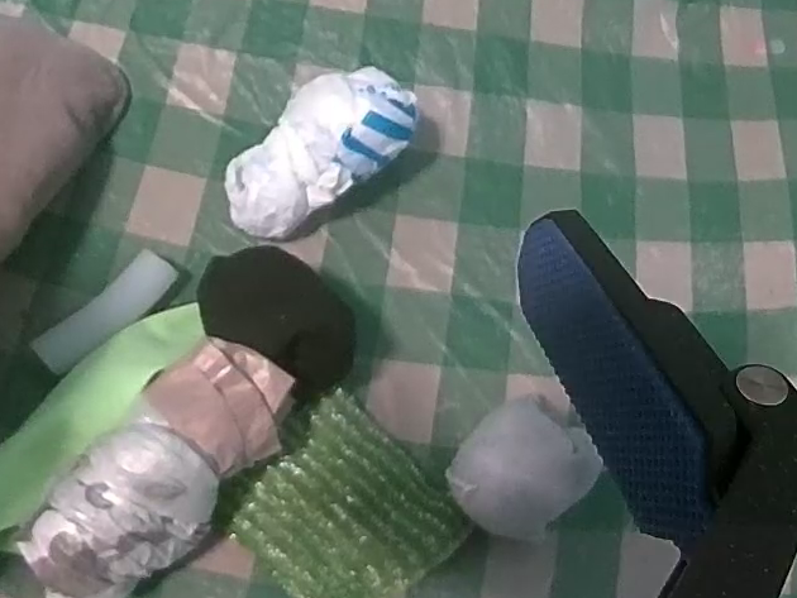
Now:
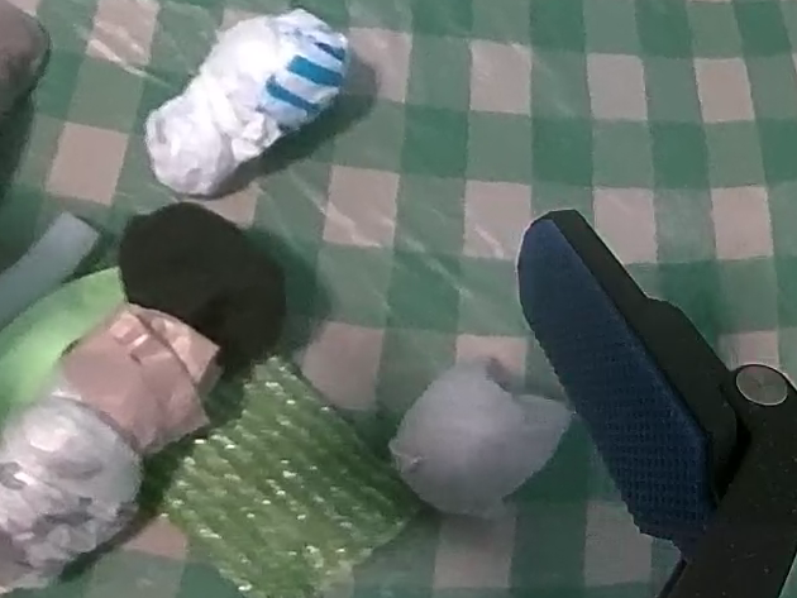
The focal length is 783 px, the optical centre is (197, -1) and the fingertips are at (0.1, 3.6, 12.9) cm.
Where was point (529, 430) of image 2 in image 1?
[573, 460]
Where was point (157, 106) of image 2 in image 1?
[237, 154]
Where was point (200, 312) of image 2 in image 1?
[280, 348]
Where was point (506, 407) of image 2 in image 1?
[554, 439]
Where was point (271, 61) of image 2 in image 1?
[347, 115]
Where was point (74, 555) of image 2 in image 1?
[150, 572]
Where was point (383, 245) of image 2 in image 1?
[442, 291]
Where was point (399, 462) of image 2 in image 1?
[454, 489]
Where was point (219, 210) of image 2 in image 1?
[295, 253]
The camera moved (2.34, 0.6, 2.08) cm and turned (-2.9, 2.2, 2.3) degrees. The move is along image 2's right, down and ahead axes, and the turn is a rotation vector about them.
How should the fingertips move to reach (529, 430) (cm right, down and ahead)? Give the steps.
In image 1: (573, 460)
Lens distortion: too large to triangulate
Depth ≈ 20.9 cm
Right of the camera ≈ 10.7 cm
Down from the camera ≈ 14.0 cm
Offset = (right, down, depth) - fingertips = (10.7, 14.0, 20.9) - (0.1, 3.6, 12.9) = (10.6, 10.4, 8.0) cm
Would closing now pinch that exact spot? no
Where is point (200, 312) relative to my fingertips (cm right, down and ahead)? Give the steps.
In image 1: (280, 348)
Lens distortion: too large to triangulate
Depth ≈ 24.9 cm
Right of the camera ≈ 0.1 cm
Down from the camera ≈ 10.6 cm
Offset = (right, down, depth) - fingertips = (0.1, 10.6, 24.9) - (0.1, 3.6, 12.9) = (0.0, 7.0, 12.0) cm
Would closing now pinch that exact spot? no
